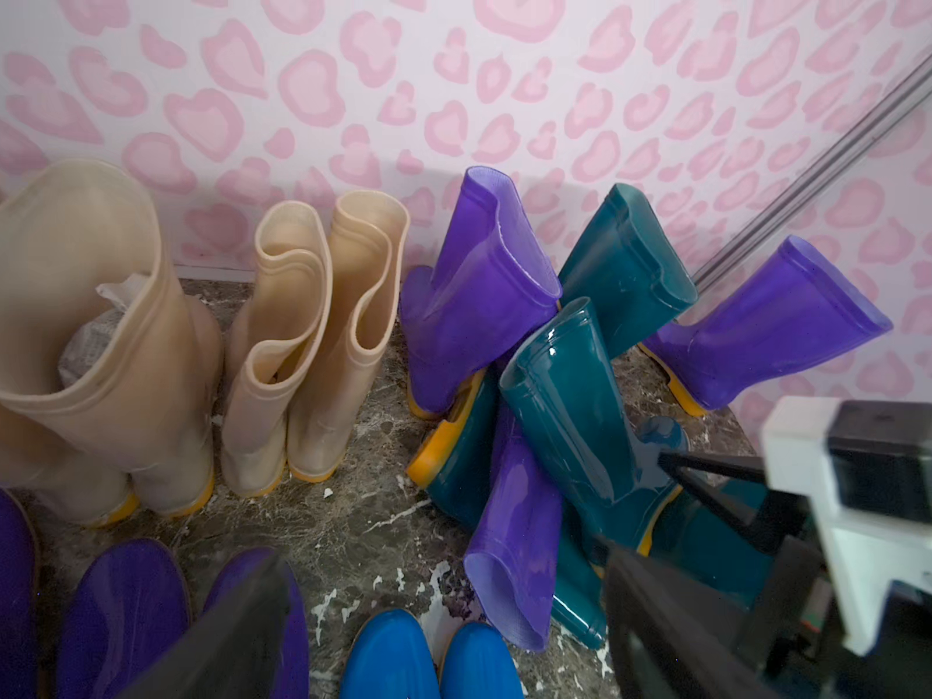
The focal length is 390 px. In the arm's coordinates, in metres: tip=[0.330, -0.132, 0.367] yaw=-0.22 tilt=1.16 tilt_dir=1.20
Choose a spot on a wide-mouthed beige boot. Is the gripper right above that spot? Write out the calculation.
Wide-mouthed beige boot: pixel (291, 249)
Going straight down, the gripper lands at: (318, 648)
Gap right in the image ≈ -0.078 m
Gap up in the image ≈ 0.200 m
Image right, in the arm's axes = (cos(yaw), sin(yaw)) = (cos(-0.22), sin(-0.22)) = (0.976, -0.218)
Image up, in the arm's axes = (-sin(yaw), cos(yaw)) = (0.218, 0.976)
Move = gap right * image right + gap up * image up = -0.078 * (0.976, -0.218) + 0.200 * (0.218, 0.976) = (-0.033, 0.212) m
Goal = tip + move = (0.330, -0.132) + (-0.033, 0.212) = (0.297, 0.080) m
Distance to move = sqrt((-0.033)^2 + 0.212^2) = 0.215 m
Lined up (within 0.02 m)? 0.215 >= 0.02, so no
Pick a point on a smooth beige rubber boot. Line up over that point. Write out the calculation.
Smooth beige rubber boot: pixel (369, 214)
Going straight down, the gripper lands at: (318, 648)
Gap right in the image ≈ -0.031 m (as if seen from straight overhead; perspective puts the point's pixel right of the landing spot)
Gap up in the image ≈ 0.248 m
Image right, in the arm's axes = (cos(yaw), sin(yaw)) = (cos(-0.22), sin(-0.22)) = (0.976, -0.218)
Image up, in the arm's axes = (-sin(yaw), cos(yaw)) = (0.218, 0.976)
Move = gap right * image right + gap up * image up = -0.031 * (0.976, -0.218) + 0.248 * (0.218, 0.976) = (0.024, 0.249) m
Goal = tip + move = (0.330, -0.132) + (0.024, 0.249) = (0.354, 0.117) m
Distance to move = sqrt(0.024^2 + 0.249^2) = 0.250 m
Lined up to begin with (within 0.02 m)? 0.250 >= 0.02, so no
